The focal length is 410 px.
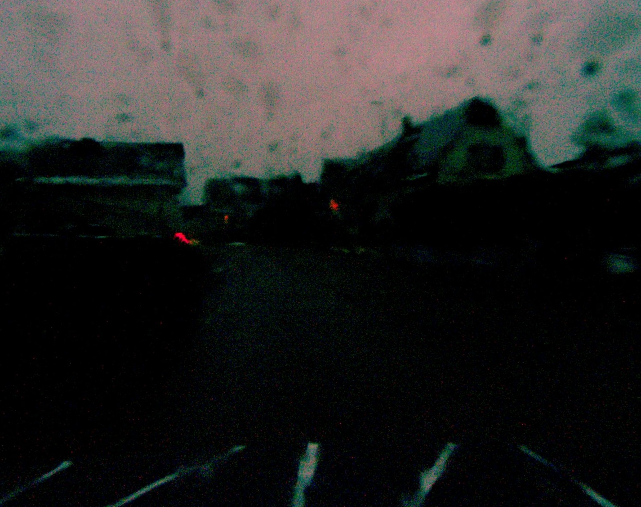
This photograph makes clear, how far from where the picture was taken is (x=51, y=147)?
33.3 metres

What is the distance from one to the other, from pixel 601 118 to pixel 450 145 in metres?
11.5

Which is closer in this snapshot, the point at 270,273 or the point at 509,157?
the point at 270,273

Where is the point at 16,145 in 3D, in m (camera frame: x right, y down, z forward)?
(-24.01, -8.44, 31.47)

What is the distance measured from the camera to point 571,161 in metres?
45.0

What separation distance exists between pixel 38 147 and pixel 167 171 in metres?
10.3

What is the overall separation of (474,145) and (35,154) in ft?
104

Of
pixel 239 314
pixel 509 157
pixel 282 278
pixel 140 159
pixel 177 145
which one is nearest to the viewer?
pixel 239 314

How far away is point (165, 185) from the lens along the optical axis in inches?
1230

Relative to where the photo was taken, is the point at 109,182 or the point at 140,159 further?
the point at 140,159

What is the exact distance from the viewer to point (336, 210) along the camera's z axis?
39843 millimetres

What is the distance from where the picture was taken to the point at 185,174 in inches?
1293

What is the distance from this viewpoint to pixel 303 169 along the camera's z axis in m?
48.5

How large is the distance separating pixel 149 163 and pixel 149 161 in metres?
0.23

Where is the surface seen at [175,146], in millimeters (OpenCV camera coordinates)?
(-13102, -9518, 36033)

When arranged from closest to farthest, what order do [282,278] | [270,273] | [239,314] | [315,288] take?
[239,314] → [315,288] → [282,278] → [270,273]

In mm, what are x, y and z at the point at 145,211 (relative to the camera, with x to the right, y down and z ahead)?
(-13800, -3230, 31791)

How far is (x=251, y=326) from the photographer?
25.7ft

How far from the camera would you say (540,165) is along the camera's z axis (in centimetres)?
2219

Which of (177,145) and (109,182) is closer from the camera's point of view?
(109,182)

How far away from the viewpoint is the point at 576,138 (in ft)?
85.8

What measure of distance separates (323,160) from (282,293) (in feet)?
177

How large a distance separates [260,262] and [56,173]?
1756 cm
